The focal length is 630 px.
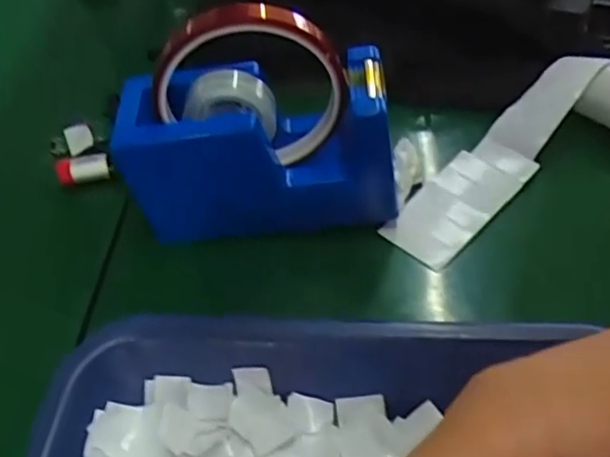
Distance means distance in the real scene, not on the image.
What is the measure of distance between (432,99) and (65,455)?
0.924 feet

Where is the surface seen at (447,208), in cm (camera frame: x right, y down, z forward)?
(7.6, -1.1, 33.8)

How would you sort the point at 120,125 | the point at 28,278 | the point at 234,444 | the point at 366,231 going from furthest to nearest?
the point at 28,278
the point at 366,231
the point at 120,125
the point at 234,444

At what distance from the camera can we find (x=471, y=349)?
259 mm

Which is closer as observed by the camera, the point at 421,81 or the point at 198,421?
the point at 198,421

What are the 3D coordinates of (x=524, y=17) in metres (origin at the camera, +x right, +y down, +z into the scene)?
(0.128, -0.123, 0.370)

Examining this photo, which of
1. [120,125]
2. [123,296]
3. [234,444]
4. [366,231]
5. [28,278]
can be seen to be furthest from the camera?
[28,278]

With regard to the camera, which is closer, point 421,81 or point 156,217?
point 156,217

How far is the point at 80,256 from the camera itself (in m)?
0.423

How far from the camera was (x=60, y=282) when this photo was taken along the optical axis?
43.3 centimetres

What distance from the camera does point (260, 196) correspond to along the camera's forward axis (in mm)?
316

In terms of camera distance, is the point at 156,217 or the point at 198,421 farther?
the point at 156,217

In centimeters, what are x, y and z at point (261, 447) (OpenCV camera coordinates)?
(-1.8, 9.0, 26.1)

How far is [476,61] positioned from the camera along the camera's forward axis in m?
0.375

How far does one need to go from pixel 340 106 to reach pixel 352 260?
0.098 meters

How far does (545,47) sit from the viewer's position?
1.211 feet

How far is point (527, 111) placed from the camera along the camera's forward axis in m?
0.360

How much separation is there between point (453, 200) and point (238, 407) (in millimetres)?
159

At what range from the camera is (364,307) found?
380mm

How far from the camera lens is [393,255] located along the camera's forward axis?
34.7 cm

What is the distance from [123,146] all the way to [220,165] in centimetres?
4.6

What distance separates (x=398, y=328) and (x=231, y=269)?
12.9cm

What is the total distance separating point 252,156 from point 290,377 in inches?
4.03
